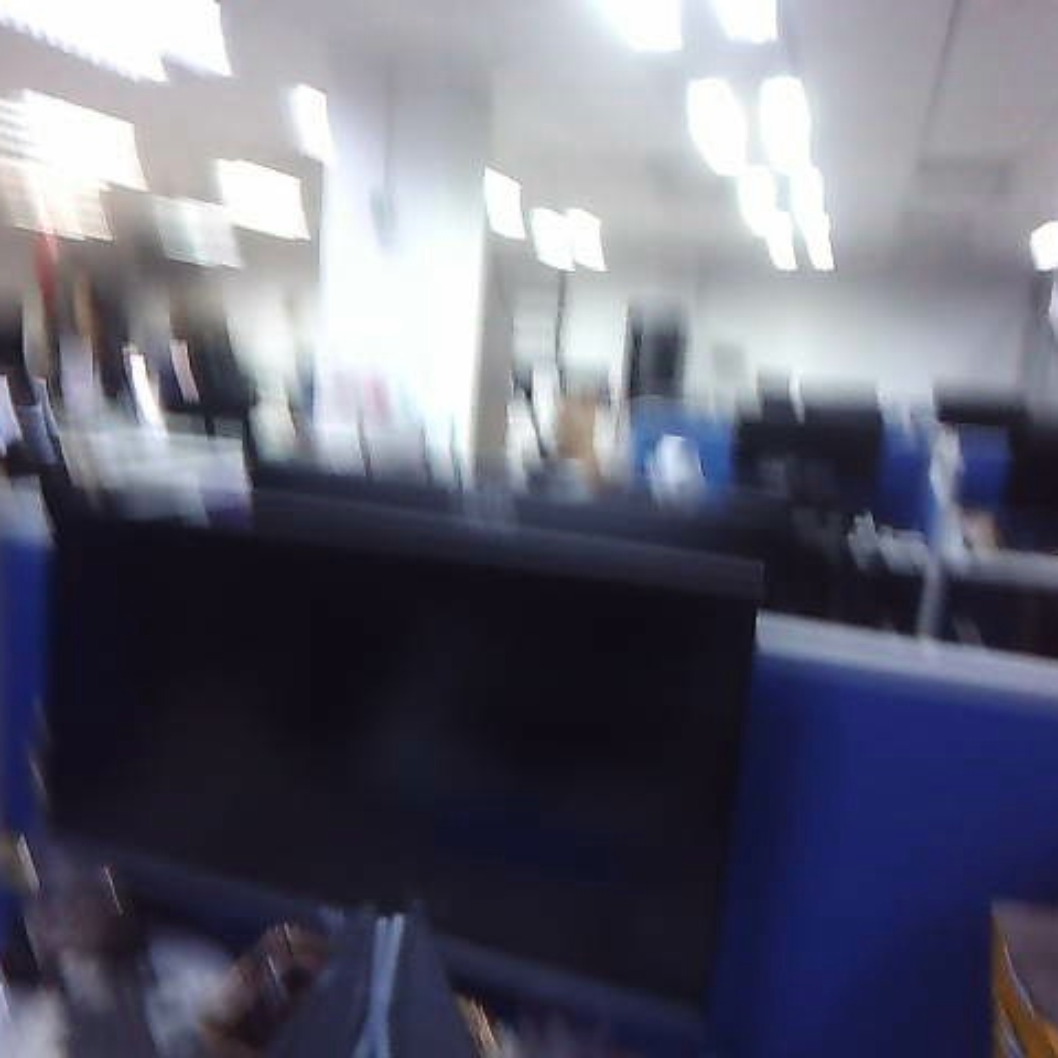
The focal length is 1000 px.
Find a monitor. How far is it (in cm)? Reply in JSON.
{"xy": [406, 739], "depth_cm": 79.8}
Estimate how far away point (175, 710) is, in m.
0.864
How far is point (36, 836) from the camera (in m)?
1.019
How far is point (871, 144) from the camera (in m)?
4.986
